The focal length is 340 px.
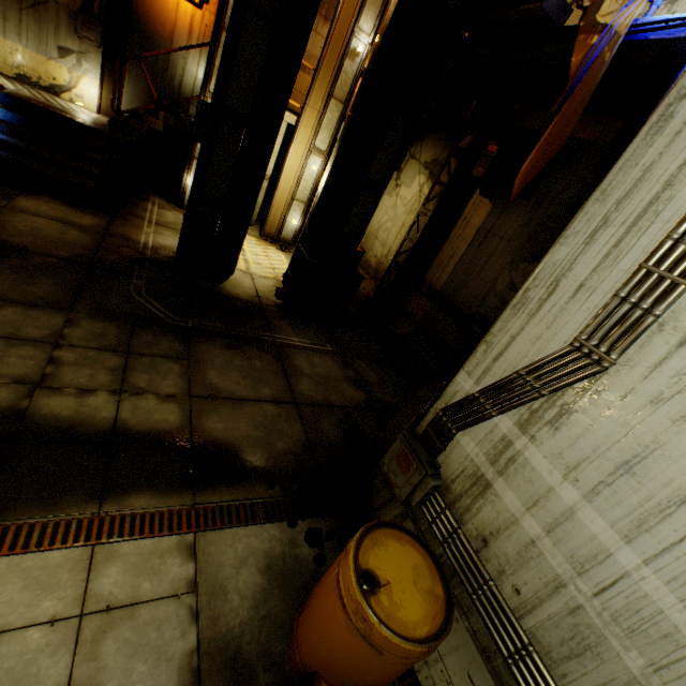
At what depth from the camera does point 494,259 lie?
7453mm

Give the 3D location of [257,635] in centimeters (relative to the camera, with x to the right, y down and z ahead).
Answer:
(-67, 231, 271)

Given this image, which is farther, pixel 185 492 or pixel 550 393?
pixel 185 492

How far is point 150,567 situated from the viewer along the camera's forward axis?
277 cm

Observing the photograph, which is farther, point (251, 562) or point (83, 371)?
point (83, 371)

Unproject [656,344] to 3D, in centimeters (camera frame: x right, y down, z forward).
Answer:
(207, 1, 227)

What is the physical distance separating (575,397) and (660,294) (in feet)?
2.89

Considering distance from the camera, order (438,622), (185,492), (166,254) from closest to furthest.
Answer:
(438,622) → (185,492) → (166,254)

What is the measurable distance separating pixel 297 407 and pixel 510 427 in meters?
3.04

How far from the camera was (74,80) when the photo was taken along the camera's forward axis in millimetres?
9656

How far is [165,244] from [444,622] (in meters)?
8.24

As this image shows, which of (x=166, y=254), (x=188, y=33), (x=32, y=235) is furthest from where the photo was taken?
(x=188, y=33)

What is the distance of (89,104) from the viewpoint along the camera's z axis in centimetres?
1004

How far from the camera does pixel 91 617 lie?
239 centimetres

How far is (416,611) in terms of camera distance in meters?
2.20

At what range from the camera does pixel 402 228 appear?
10.3m

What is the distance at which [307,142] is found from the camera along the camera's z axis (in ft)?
33.5

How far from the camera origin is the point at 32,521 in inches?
106

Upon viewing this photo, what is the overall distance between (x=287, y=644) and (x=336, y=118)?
1174cm

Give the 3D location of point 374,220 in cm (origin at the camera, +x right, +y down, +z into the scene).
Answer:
(108, -418, 1169)

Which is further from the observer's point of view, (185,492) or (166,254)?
(166,254)

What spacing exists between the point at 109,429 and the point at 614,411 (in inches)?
178

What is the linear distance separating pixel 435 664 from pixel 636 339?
318 cm
